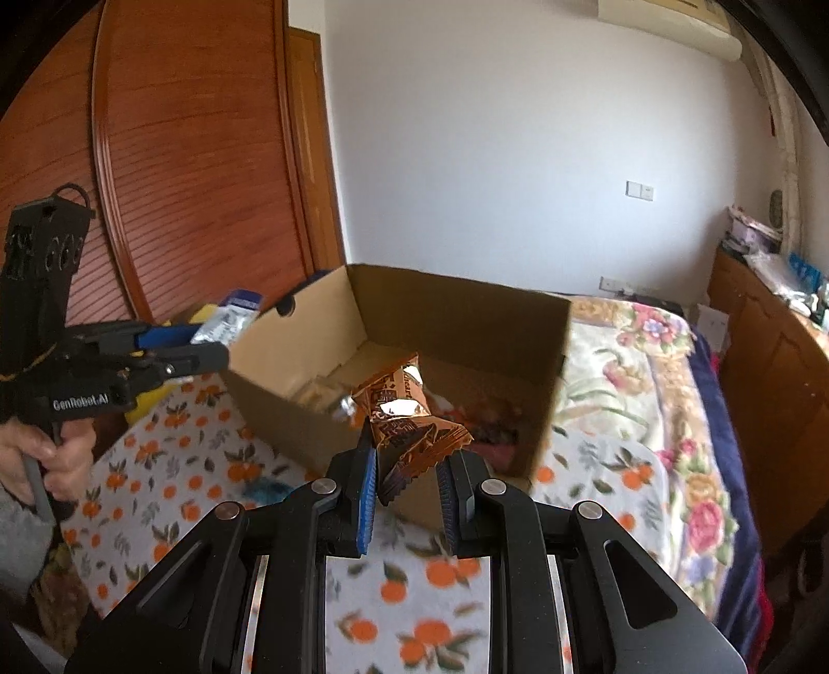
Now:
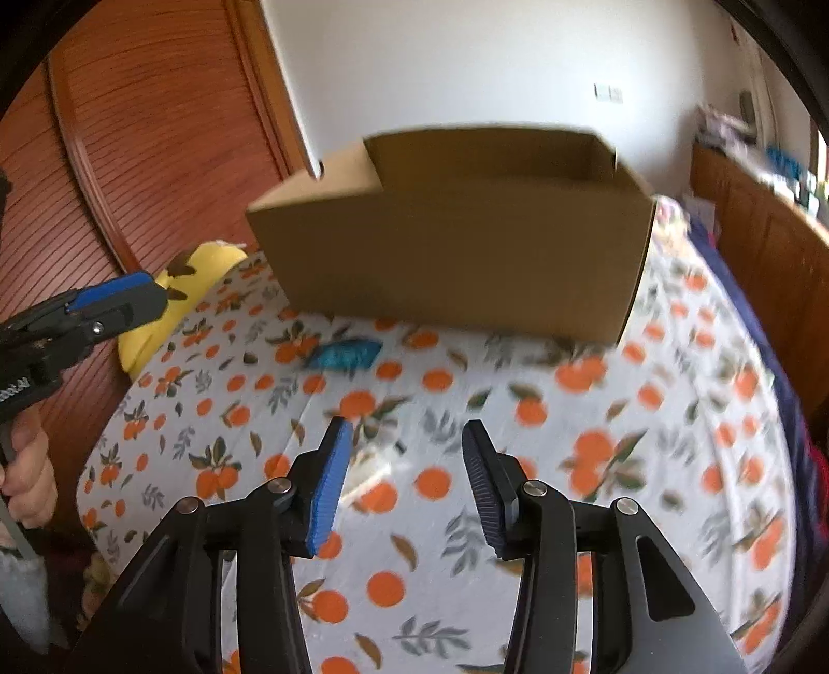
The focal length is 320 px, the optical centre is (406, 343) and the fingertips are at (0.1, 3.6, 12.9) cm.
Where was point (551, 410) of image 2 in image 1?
[408, 595]
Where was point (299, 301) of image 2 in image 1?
[254, 429]
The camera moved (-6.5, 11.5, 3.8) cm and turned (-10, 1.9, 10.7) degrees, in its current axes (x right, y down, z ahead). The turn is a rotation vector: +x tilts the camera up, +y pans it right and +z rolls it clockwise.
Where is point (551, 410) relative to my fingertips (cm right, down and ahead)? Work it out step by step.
Same point in image 1: (408, 595)
Lens distortion: large, but it mostly cancels out here
Without the rotation = (408, 595) rotated by (10, -1.9, -10.7) degrees = (435, 512)
Disparity in x = 435 − 551 = -116 px
Pixels from centre = 435 − 406 = 29 px
Depth = (focal length × move right − pixels from centre × move ahead) ÷ disparity = (320 × (-6.5) − 29 × 3.8) ÷ (-116) = (-2080 − 110.2) ÷ (-116) = -2190.2 ÷ (-116) = 18.9 cm
Right of the camera ≈ 9.4 cm
Down from the camera ≈ 4.4 cm
From the fingertips = (right, down, depth) − fingertips = (9.4, 4.4, 18.9) − (0.1, 3.6, 12.9) = (9.3, 0.8, 6.0) cm
Between the fingers? no
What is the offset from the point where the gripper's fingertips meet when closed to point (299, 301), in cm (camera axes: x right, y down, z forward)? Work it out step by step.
Same point in image 1: (254, 429)
Lens distortion: too large to triangulate
Depth by eye ≈ 30.2 cm
Right of the camera ≈ -10.6 cm
Down from the camera ≈ -4.1 cm
From the fingertips = (right, down, depth) − fingertips = (-10.6, -4.1, 30.2) − (0.1, 3.6, 12.9) = (-10.7, -7.7, 17.3) cm
Between the fingers? no
